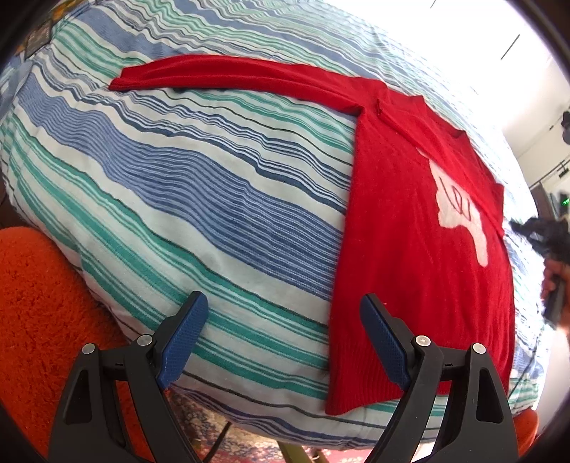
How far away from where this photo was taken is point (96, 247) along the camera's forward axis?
9.2 cm

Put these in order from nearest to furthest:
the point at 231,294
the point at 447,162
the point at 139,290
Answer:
the point at 139,290
the point at 231,294
the point at 447,162

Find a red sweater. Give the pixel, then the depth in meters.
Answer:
(410, 256), 0.163 meters

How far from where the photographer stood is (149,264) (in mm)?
105

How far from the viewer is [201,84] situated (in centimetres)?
19.9

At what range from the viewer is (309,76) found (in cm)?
25.4

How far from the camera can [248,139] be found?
17.6 centimetres

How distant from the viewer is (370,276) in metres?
0.15

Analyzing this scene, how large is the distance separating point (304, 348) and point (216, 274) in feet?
0.22

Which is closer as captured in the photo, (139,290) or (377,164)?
(139,290)

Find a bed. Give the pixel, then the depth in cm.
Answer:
(185, 199), 13.5 cm

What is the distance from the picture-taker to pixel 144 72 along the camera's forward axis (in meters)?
0.19

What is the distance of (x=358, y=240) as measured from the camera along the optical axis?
0.517 ft

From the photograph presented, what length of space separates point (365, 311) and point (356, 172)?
5.09 inches

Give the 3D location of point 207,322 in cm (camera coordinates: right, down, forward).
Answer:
(-4.0, 4.7, 10.9)

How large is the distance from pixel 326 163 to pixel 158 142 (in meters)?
0.15

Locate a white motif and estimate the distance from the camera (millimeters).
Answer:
[460, 210], 217 millimeters

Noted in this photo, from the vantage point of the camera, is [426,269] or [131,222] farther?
[426,269]

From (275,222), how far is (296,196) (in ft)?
0.10

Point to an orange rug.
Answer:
(39, 310)

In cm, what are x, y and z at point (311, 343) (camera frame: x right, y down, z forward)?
(1.8, 6.6, 12.3)
